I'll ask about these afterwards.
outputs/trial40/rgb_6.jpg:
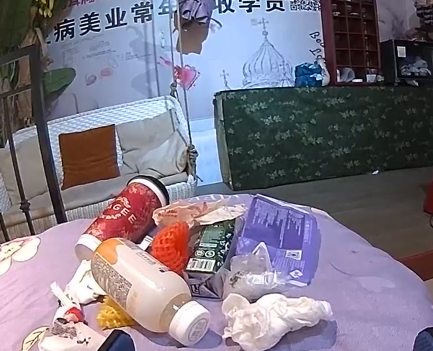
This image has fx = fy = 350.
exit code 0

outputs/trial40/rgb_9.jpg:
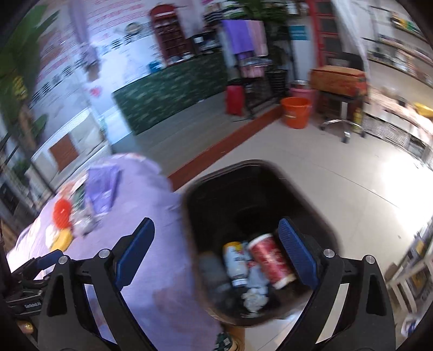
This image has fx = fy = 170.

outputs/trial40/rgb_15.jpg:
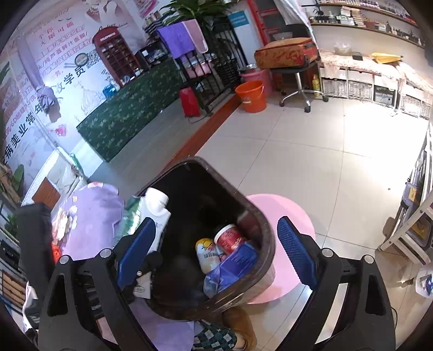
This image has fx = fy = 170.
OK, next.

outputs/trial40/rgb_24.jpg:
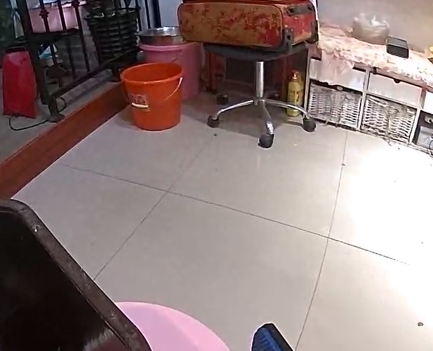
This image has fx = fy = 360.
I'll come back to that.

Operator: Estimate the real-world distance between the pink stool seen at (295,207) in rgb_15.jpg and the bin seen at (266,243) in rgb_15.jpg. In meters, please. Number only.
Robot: 0.36
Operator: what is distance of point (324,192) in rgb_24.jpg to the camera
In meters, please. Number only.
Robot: 1.31
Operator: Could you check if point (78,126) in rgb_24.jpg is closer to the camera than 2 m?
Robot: Yes
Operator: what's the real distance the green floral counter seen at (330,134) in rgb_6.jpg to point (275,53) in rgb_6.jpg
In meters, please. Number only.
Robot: 0.87
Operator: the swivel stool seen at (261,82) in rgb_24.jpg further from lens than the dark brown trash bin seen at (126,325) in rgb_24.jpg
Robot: Yes
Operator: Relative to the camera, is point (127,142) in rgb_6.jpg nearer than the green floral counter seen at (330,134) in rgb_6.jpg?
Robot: Yes
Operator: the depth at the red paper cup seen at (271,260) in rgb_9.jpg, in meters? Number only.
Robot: 0.38
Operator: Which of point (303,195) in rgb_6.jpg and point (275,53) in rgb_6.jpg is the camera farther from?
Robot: point (275,53) in rgb_6.jpg
